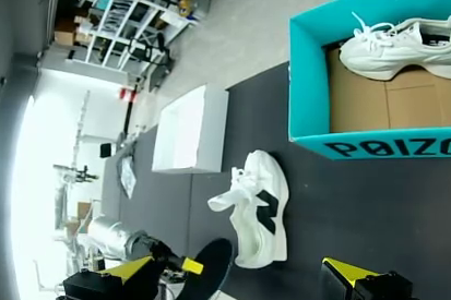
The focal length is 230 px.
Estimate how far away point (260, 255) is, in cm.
49.5
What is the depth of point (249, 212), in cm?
50.6
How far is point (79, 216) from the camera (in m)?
3.51
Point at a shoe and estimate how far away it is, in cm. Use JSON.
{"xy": [254, 203], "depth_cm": 51.6}
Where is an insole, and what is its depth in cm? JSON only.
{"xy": [196, 286], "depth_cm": 44.7}
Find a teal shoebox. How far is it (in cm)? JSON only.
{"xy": [413, 142], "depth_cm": 26.1}
